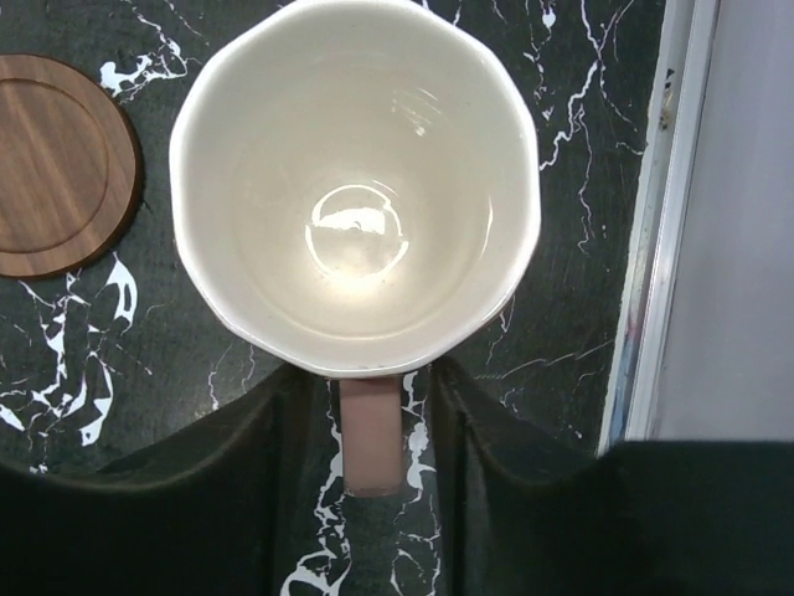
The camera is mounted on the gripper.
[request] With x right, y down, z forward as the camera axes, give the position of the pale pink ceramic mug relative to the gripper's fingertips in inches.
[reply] (-0.1, -1.7, -0.1)
